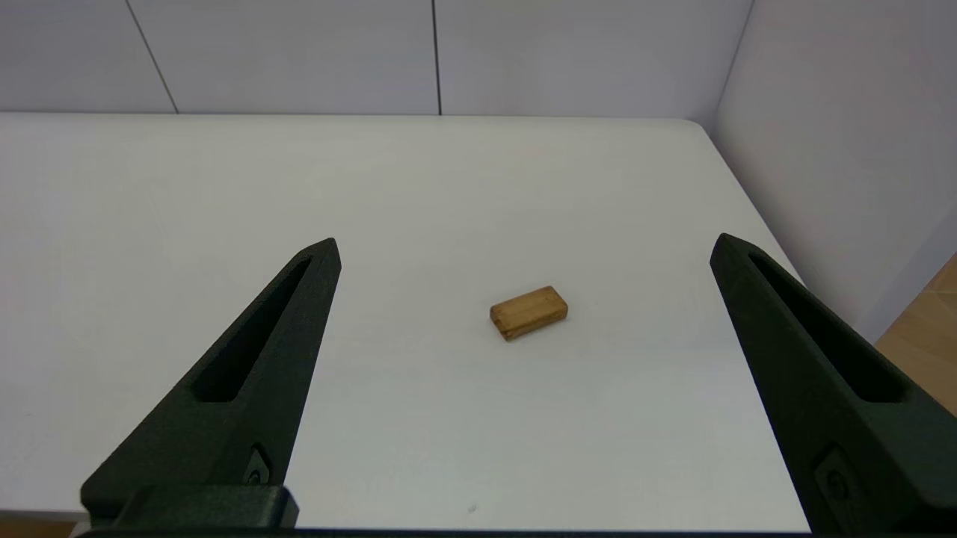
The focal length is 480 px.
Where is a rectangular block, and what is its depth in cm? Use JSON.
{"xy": [528, 311], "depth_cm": 40.2}
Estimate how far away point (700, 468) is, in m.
0.317
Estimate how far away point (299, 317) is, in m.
0.098
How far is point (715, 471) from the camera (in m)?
0.315
